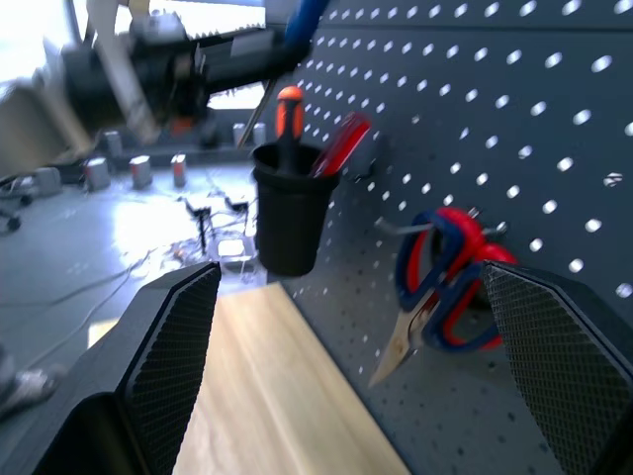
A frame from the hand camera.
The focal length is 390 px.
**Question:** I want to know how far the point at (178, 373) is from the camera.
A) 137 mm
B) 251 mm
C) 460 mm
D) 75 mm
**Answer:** D

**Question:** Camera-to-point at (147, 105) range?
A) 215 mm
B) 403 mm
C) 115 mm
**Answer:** A

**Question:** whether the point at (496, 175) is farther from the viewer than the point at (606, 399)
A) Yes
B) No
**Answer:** A

